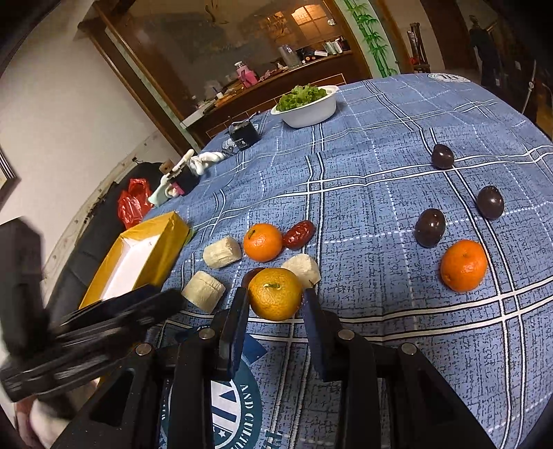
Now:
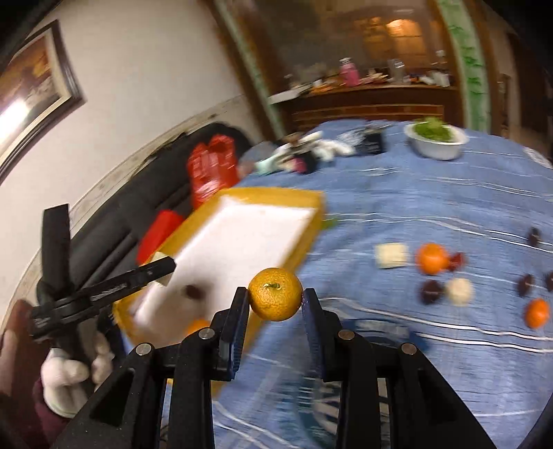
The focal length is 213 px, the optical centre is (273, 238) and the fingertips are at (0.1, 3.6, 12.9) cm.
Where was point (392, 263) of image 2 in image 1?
[218, 261]
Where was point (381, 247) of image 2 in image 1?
[209, 247]
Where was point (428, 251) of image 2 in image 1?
[251, 236]
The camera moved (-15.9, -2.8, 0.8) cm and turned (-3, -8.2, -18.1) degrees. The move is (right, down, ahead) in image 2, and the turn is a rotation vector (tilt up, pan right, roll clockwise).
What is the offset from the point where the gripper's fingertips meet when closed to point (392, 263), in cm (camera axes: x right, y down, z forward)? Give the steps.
Match in image 1: (218, 261)
Lens distortion: too large to triangulate
Depth by eye ≈ 20.7 cm
Right of the camera ≈ 13.2 cm
Down from the camera ≈ 2.7 cm
From the fingertips = (right, down, depth) - fingertips = (13.2, 2.7, 20.7) - (0.1, 3.6, 12.9) = (13.1, -0.9, 7.8) cm
Would the fingertips close on that exact spot? no
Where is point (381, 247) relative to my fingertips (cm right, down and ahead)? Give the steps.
Match in image 1: (209, 247)
Lens distortion: too large to triangulate
Depth by eye ≈ 21.6 cm
Right of the camera ≈ 12.1 cm
Down from the camera ≈ 1.0 cm
From the fingertips = (right, down, depth) - fingertips = (12.1, 1.0, 21.6) - (0.1, 3.6, 12.9) = (12.0, -2.6, 8.7) cm
Would the fingertips close on that exact spot? no
